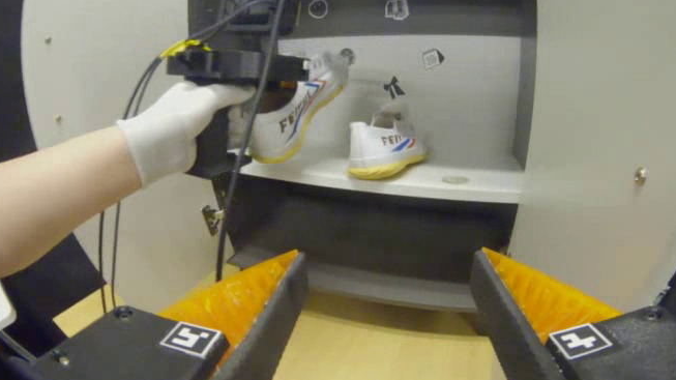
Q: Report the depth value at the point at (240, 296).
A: 121 mm
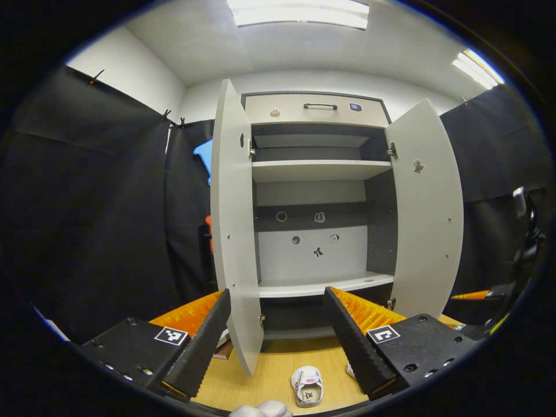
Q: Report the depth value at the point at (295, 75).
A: 1458 mm
